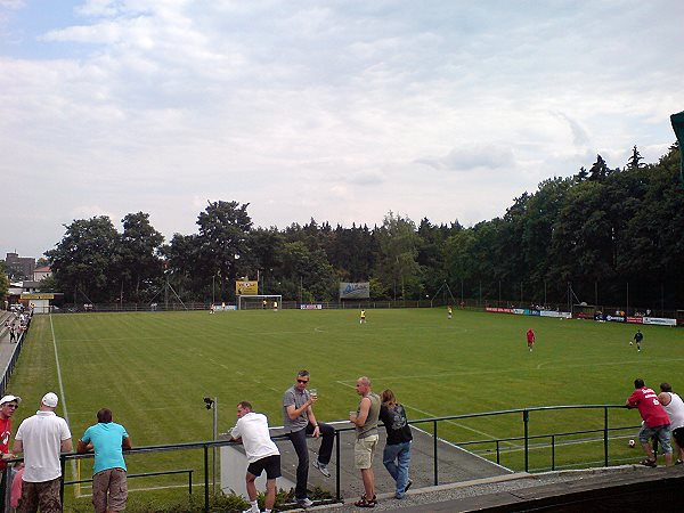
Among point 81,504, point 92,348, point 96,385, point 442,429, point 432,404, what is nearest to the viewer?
point 81,504

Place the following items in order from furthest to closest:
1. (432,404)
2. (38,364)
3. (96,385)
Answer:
(38,364) > (96,385) > (432,404)

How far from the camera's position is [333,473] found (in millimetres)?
10258

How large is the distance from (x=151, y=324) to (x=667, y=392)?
55321 mm

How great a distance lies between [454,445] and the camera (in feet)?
43.2

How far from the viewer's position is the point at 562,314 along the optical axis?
234 ft

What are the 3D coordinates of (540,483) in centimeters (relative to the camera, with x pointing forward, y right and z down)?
(939, 265, 303)

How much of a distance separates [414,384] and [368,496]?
1835 cm

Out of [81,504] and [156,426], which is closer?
[81,504]

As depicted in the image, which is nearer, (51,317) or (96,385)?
(96,385)

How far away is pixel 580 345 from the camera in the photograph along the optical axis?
41031mm

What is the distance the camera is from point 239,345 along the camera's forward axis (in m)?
41.4

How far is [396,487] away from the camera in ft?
31.0

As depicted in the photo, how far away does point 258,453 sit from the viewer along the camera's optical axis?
28.5 ft

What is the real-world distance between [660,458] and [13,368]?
2740 centimetres

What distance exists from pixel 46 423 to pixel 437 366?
2541 centimetres

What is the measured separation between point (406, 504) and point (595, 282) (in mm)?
70854

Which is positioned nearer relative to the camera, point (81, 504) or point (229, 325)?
point (81, 504)

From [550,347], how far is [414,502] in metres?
33.4

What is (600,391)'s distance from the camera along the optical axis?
25.1 m

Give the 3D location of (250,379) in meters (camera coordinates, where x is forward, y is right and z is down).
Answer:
(28.53, -3.71, 4.96)

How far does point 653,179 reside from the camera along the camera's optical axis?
2645 inches

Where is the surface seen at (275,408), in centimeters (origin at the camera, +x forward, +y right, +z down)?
(2258, -214, 487)
